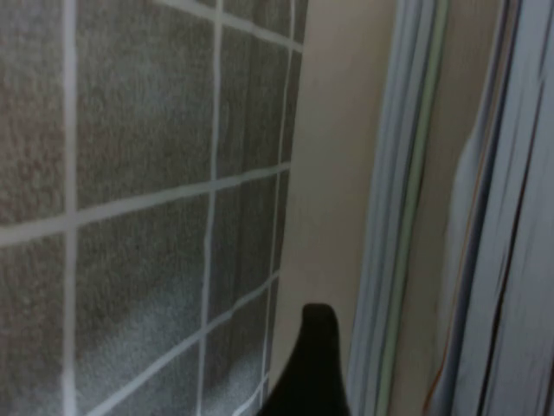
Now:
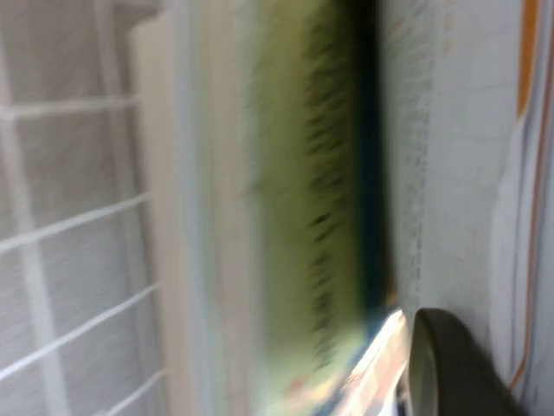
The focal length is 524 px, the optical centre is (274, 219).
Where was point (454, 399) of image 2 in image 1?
on the gripper
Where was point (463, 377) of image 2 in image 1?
on the gripper
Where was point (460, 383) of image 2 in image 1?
on the gripper
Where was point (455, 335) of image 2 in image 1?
on the gripper
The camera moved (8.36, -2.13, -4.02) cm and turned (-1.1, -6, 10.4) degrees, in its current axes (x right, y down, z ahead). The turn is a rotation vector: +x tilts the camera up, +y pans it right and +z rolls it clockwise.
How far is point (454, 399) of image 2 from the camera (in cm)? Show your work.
Same point in image 1: it moves with the camera, so can't triangulate
Estimated depth ≈ 7.6 cm
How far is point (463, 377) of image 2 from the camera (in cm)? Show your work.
Same point in image 1: it moves with the camera, so can't triangulate
Estimated depth ≈ 8.2 cm
